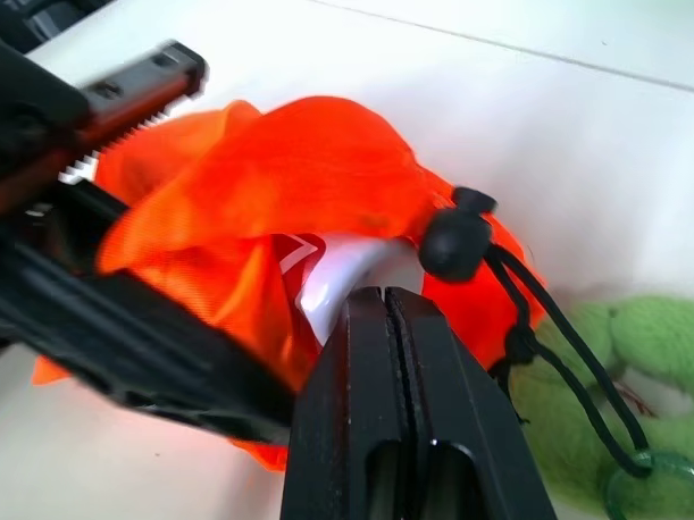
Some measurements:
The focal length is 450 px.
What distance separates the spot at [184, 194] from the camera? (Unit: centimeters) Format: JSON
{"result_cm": 8.7}

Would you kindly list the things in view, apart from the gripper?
Orange drawstring pouch, shiny white item inside it, fuzzy green object, pale surface

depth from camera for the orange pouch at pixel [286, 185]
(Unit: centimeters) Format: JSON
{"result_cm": 9.0}

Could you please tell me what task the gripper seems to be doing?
Putting an item into or taking it out of a bag

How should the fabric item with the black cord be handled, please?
Gently, keeping its opening wide and the cord clear of the jaws

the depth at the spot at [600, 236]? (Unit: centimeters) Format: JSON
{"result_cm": 16.7}

